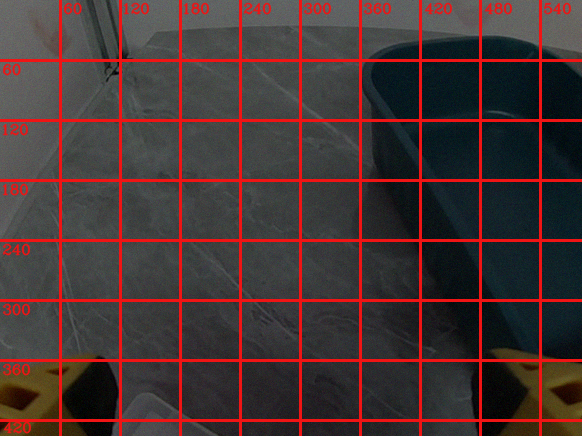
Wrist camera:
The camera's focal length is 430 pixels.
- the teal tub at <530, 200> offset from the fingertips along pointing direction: 14.5 centimetres
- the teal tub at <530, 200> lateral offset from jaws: 14.8 centimetres to the right
